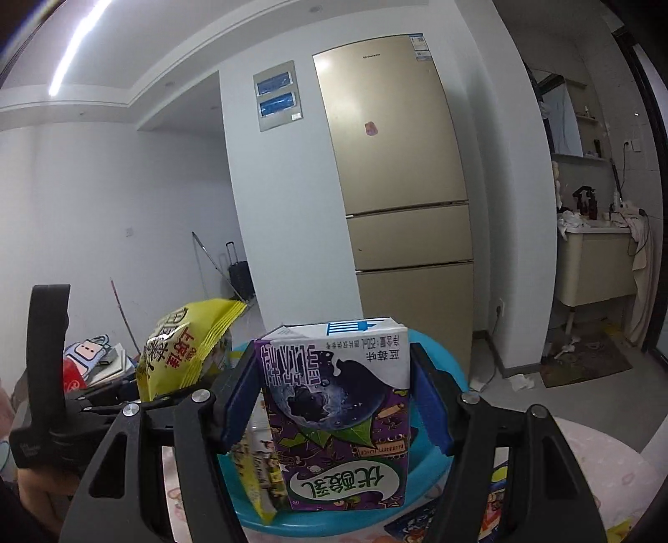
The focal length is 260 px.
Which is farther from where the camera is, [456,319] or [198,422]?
[456,319]

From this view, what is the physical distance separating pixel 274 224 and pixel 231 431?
1741 millimetres

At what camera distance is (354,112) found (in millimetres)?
900

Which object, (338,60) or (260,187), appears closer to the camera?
(338,60)

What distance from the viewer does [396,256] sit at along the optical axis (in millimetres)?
1055

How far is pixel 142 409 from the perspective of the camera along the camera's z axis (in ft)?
0.21

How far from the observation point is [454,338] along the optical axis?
3.581ft

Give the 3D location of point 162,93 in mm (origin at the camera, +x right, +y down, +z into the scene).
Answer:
(-1541, -1672, 1458)

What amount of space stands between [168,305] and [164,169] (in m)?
1.50

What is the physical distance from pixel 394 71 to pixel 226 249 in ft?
9.75

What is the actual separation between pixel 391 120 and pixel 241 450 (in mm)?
1092

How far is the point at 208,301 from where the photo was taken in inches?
8.58

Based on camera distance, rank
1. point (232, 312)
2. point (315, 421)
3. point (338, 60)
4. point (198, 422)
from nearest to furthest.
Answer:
point (198, 422) < point (315, 421) < point (232, 312) < point (338, 60)

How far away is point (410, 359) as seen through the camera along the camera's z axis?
0.344 ft

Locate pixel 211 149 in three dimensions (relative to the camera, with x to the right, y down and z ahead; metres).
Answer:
(-1.623, -1.716, 2.824)

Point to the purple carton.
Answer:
[337, 417]

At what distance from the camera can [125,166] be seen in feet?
5.67

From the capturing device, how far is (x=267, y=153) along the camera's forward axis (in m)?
1.56
